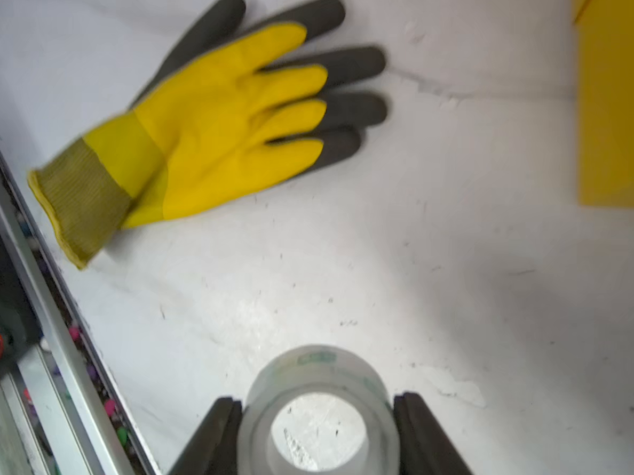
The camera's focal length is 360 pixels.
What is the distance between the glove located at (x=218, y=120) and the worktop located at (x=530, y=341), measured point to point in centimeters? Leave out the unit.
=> 20.8
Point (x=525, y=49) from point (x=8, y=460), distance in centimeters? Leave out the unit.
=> 41.7
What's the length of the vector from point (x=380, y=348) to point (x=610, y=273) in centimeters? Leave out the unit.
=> 11.7
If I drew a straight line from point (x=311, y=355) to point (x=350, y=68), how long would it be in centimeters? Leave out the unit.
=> 16.4
